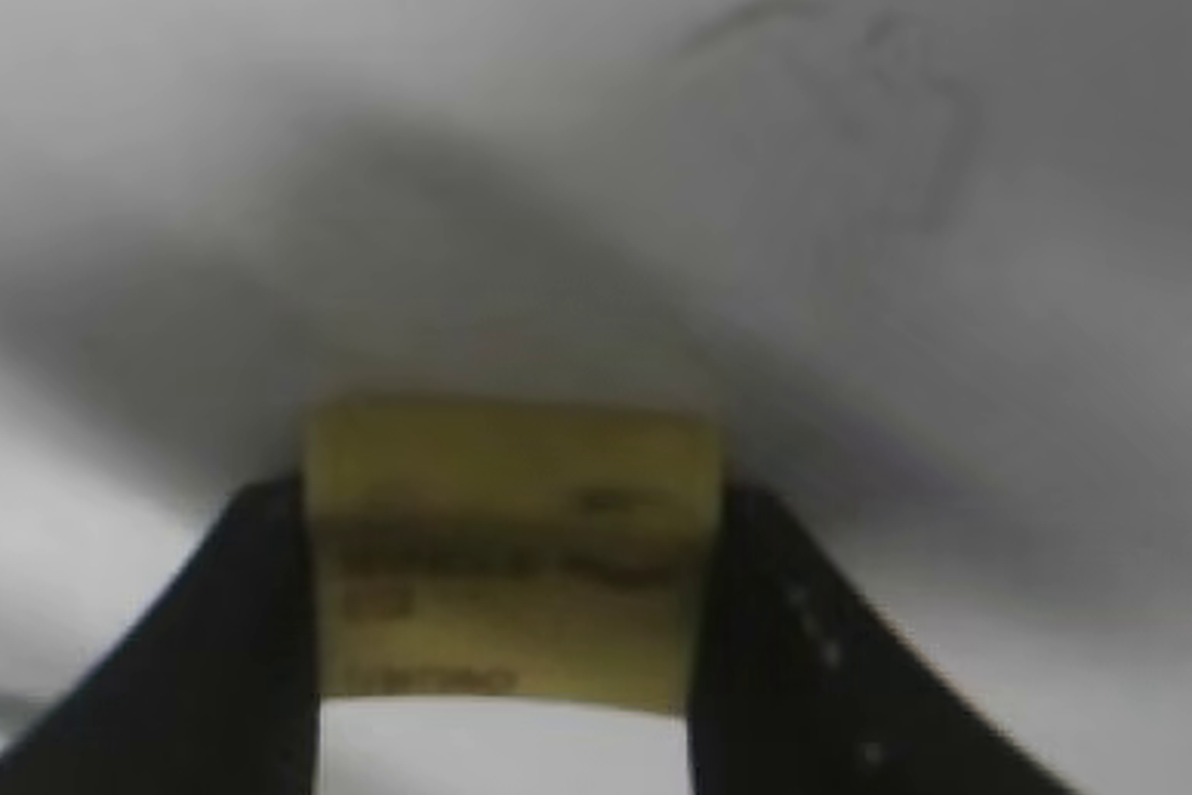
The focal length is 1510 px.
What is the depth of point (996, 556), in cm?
12.5
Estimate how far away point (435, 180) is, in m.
0.106
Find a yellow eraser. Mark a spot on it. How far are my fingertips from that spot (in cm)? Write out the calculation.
Where the fingertips would meet: pixel (506, 640), depth ~ 12.0 cm
Yellow eraser: pixel (509, 550), depth ~ 11.3 cm
Forward = object depth - fingertip depth = 11.3 - 12.0 = -0.7 cm
Right of the fingertips ~ 0.0 cm
Down from the fingertips ~ -0.9 cm
Straight-line distance = sqrt(forward**2 + right**2 + down**2) = sqrt((-0.7)**2 + 0.0**2 + (-0.9)**2) = 1.1 cm
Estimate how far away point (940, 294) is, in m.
0.111
